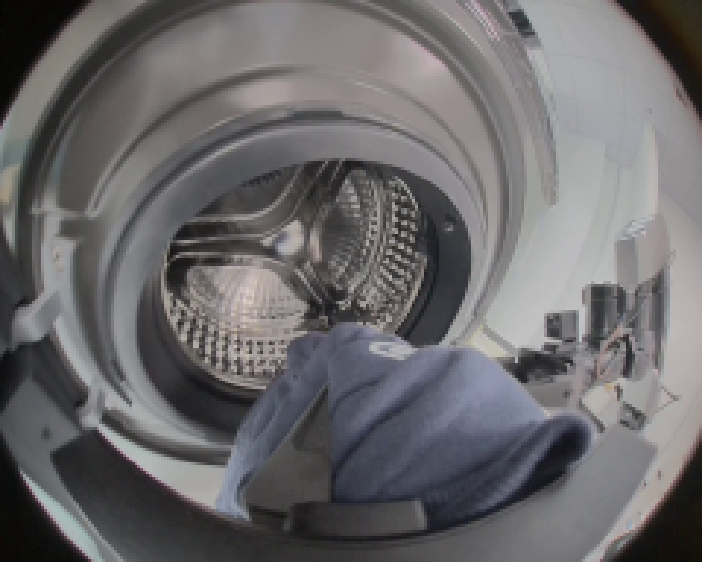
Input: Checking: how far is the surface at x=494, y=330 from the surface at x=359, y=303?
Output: 2217 mm
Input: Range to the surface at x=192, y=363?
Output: 150 mm
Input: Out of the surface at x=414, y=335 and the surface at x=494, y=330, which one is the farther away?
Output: The surface at x=494, y=330
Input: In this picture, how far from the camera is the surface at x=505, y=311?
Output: 1782 mm
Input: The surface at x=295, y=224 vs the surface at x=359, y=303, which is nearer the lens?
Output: The surface at x=295, y=224
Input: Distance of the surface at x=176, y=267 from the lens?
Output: 282 mm
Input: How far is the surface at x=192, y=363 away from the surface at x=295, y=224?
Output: 276 mm
